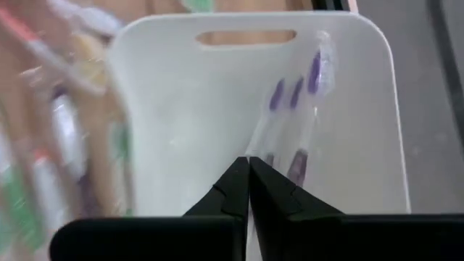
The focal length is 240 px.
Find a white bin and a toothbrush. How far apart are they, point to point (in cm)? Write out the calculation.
White bin: at (192, 86), depth ≈ 17.2 cm
Toothbrush: at (65, 122), depth ≈ 16.9 cm
Gap in the image plane ≈ 9.5 cm
Depth gap = 17.2 - 16.9 = 0.3 cm
Distance = sqrt(gap in the image plane^2 + depth gap^2) = sqrt(9.5^2 + 0.3^2) = 9.5 cm
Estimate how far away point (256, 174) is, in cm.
8.6
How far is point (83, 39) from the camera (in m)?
0.174
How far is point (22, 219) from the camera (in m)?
0.161
